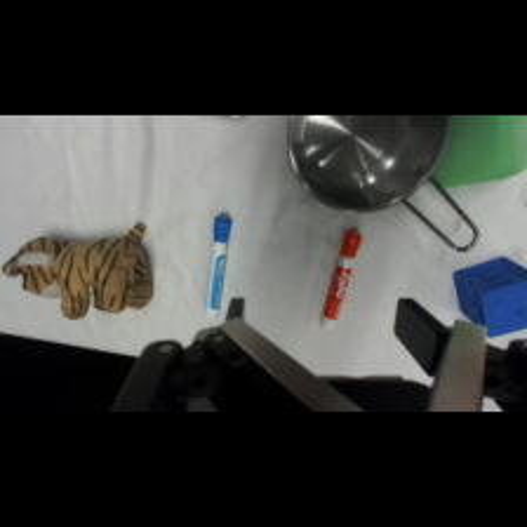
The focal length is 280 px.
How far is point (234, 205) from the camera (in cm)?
30.4
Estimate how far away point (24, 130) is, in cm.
28.4
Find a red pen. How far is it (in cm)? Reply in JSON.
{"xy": [351, 243], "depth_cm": 29.8}
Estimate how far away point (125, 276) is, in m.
0.28
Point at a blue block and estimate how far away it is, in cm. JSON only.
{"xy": [492, 295], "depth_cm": 28.0}
